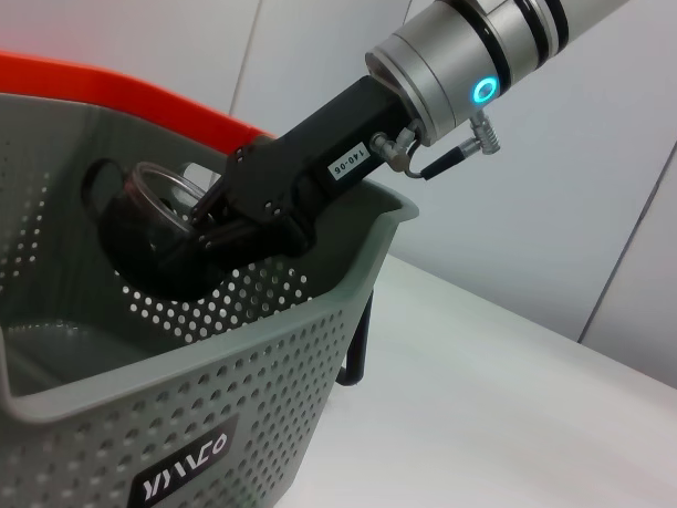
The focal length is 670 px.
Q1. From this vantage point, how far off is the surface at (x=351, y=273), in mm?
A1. About 324 millimeters.

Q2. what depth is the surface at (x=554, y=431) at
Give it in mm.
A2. About 623 millimeters.

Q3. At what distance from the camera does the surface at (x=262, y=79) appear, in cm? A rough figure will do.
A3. About 68 centimeters.

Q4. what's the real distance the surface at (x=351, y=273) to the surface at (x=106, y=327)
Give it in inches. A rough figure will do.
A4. About 10 inches.

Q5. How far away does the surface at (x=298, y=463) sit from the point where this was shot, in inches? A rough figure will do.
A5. About 16 inches.

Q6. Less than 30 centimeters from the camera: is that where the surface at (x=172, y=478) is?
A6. Yep.

